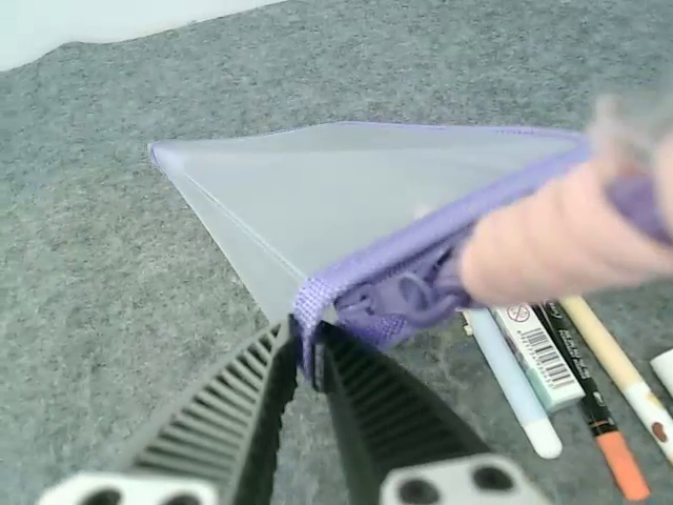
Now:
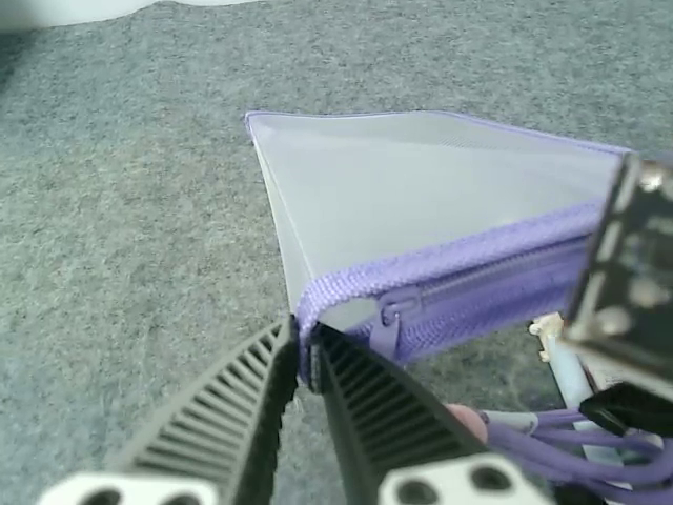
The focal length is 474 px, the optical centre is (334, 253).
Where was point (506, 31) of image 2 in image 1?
[403, 31]
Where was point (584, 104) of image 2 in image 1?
[480, 91]
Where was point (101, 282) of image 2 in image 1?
[37, 331]
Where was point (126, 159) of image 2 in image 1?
[48, 205]
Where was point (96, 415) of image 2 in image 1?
[47, 463]
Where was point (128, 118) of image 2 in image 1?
[46, 164]
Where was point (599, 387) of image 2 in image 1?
[519, 350]
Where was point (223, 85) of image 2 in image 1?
[138, 119]
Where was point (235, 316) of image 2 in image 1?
[175, 342]
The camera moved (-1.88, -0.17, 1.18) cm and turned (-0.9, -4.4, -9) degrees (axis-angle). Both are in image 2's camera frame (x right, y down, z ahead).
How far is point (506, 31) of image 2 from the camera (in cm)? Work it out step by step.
In image 1: (403, 31)
Lens distortion: small
Corrected for the turn = (403, 31) rotated by (0.9, 4.4, 9) degrees = (477, 35)
Disparity in x = 477 − 506 = -29 px
Pixels from centre = 477 − 334 = 143 px
Depth = (focal length × move right − pixels from centre × move ahead) ÷ disparity = (474 × (-1.88) − 143 × 1.18) ÷ (-29) = (-891.12 − 168.74) ÷ (-29) = -1059.86 ÷ (-29) = 36.5 cm
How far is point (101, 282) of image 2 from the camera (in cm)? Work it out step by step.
In image 1: (37, 331)
Lens distortion: small
Corrected for the turn = (37, 331) rotated by (0.9, 4.4, 9) degrees = (78, 278)
Disparity in x = 78 − 101 = -23 px
Pixels from centre = 78 − 334 = -256 px
Depth = (focal length × move right − pixels from centre × move ahead) ÷ disparity = (474 × (-1.88) − (-256) × 1.18) ÷ (-23) = (-891.12 − (-302.08)) ÷ (-23) = -589.04 ÷ (-23) = 25.6 cm
